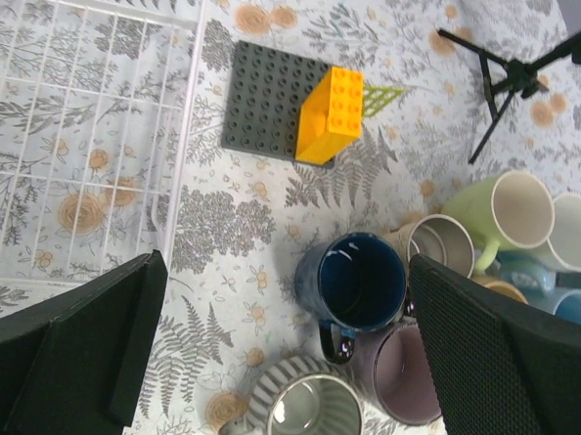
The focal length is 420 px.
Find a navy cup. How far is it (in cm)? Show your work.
Position in the image: (350, 274)
Edges: (331, 242), (373, 330)
Size in pixels = √((373 − 331)² + (330 − 242)²) = 98 px
Actual size ≈ 9.9 cm
Depth = focal length × actual size / size in pixels = 420 × 9.9 / 98 = 42.4 cm
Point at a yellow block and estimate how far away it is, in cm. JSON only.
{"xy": [330, 109], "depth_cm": 38.0}
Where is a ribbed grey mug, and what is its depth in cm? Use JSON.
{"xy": [304, 401], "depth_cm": 42.9}
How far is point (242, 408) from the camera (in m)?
0.412
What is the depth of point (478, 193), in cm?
44.2
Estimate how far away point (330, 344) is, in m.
0.398
